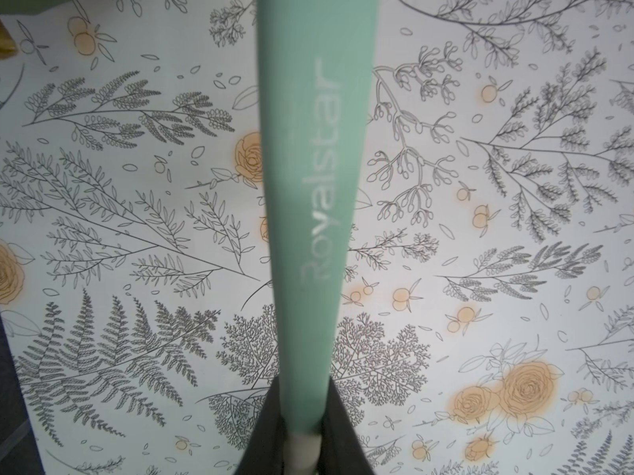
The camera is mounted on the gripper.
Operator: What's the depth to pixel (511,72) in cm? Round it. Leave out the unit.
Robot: 16
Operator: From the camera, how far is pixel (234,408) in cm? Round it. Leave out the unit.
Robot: 18
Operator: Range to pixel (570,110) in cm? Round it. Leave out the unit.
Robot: 17
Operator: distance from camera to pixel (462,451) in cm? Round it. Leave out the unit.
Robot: 21
